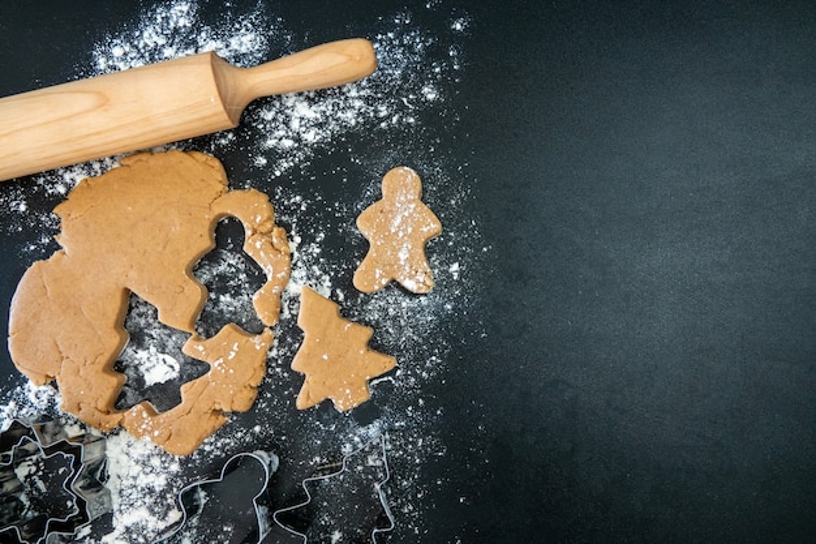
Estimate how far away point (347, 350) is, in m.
0.60
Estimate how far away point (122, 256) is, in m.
0.60
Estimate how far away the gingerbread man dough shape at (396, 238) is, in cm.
60.0
